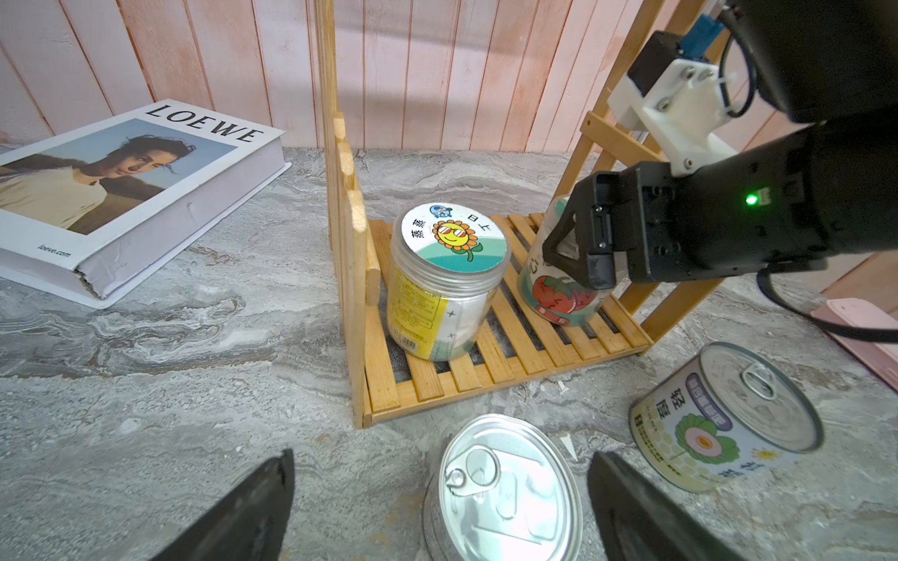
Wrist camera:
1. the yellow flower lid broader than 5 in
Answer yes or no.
no
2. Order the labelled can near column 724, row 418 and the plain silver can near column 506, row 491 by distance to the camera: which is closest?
plain silver can
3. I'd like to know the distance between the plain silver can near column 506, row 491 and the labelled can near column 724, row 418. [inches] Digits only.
6
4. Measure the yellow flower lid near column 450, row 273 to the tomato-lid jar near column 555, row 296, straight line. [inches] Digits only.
5
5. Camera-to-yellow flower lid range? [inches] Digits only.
8
